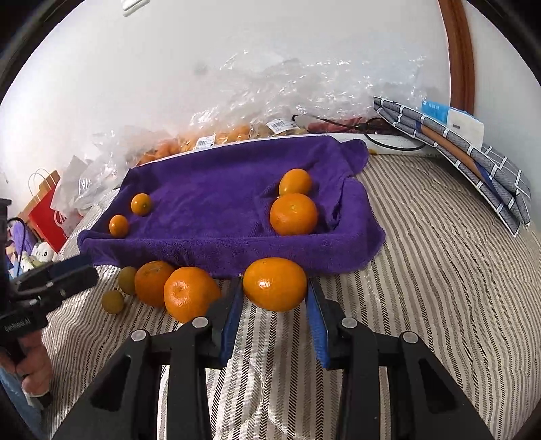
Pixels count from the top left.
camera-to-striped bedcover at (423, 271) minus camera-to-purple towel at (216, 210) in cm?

-9.7 centimeters

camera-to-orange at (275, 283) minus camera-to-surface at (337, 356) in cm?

4.0 centimeters

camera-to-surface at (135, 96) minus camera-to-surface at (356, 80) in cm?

7.4 centimeters

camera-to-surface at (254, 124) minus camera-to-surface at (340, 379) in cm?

26.6 centimeters

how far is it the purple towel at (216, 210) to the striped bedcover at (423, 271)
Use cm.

22.1 centimeters

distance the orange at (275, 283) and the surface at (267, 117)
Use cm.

35.3 centimeters

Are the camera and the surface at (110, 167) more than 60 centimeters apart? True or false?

false

